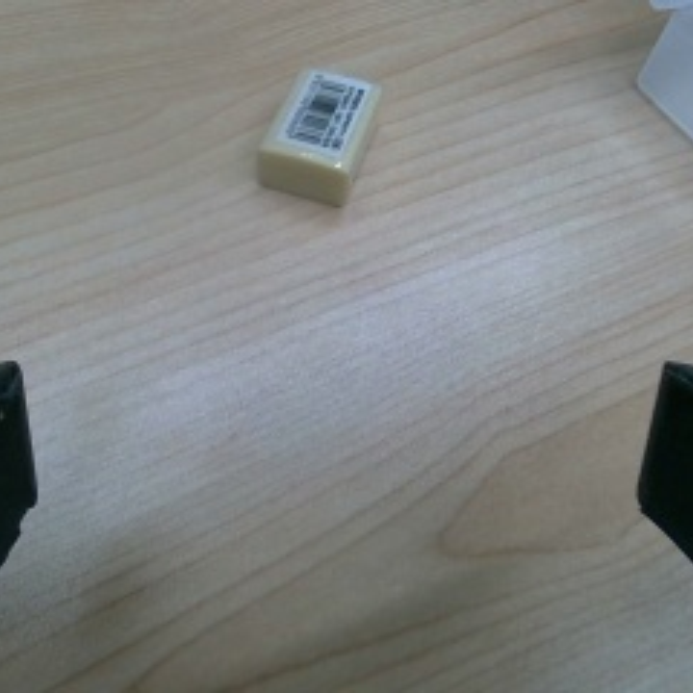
Does the width of the small cream eraser exceed 40 mm? Return a boolean.
Answer:
false
Tell me how far into the scene the small cream eraser sits, measured from the camera. [millimetres]
Answer:
146 mm
